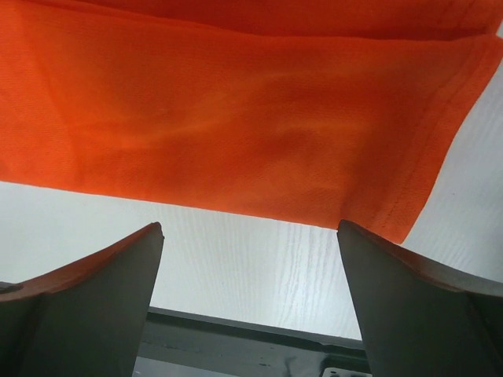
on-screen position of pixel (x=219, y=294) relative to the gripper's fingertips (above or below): below
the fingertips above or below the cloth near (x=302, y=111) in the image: below
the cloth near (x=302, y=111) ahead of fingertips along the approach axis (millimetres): 33
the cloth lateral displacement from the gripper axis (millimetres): right: 24
